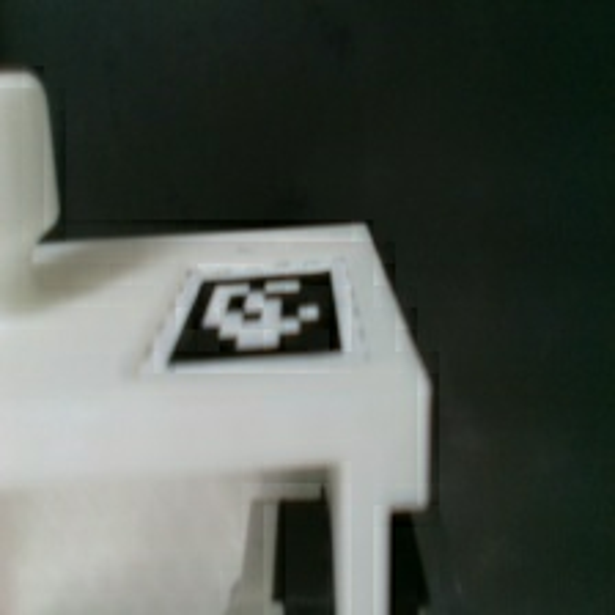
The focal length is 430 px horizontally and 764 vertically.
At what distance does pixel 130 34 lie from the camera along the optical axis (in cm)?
12.8

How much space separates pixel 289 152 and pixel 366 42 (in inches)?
1.15

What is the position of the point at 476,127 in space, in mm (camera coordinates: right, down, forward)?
(50, -30, 133)

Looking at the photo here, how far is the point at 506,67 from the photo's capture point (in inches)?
5.11

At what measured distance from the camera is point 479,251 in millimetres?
139

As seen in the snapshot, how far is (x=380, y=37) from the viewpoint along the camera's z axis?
128 mm

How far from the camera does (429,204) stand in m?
0.136

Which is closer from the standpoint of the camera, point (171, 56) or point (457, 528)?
point (171, 56)

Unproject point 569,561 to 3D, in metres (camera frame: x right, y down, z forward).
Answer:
(0.093, 0.053, 0.158)

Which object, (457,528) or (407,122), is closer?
(407,122)

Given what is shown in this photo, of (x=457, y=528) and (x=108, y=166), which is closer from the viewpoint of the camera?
(x=108, y=166)

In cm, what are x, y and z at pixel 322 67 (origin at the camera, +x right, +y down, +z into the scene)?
(0.3, -4.0, 12.9)

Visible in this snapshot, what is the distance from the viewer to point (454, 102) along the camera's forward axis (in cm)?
13.1

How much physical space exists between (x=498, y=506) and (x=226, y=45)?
126mm

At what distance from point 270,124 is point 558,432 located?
0.113m

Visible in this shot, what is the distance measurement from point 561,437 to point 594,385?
1.4cm

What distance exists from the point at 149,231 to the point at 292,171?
46 millimetres

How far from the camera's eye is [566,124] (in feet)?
0.435

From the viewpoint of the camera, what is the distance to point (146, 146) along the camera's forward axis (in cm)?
13.3

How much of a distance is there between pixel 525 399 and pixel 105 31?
5.83 inches

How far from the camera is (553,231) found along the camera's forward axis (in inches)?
5.43
